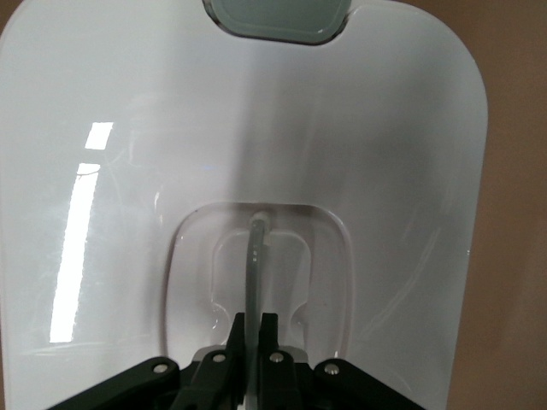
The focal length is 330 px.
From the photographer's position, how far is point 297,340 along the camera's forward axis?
0.198m

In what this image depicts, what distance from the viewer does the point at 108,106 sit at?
166mm

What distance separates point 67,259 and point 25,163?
0.172ft

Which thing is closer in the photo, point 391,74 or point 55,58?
point 55,58

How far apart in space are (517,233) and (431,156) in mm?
248

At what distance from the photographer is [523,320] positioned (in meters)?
0.387

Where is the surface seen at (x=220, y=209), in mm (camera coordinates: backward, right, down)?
(-184, -31, 1)

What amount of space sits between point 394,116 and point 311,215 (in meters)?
0.075

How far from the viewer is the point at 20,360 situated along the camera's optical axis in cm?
17.4

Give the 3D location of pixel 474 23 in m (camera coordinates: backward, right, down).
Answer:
(-0.294, 0.178, -0.166)

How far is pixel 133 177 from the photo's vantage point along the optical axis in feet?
0.576

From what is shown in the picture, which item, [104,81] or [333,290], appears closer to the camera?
[104,81]

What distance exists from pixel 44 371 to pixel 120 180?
11.1 centimetres

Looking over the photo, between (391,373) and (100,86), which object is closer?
(100,86)

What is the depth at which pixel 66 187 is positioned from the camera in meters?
0.169

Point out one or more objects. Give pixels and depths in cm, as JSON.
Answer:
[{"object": "thin handle", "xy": [255, 265], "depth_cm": 17.3}, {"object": "grey clip", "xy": [275, 19], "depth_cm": 16.9}]

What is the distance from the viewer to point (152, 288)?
0.185 metres

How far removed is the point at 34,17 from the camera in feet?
0.496
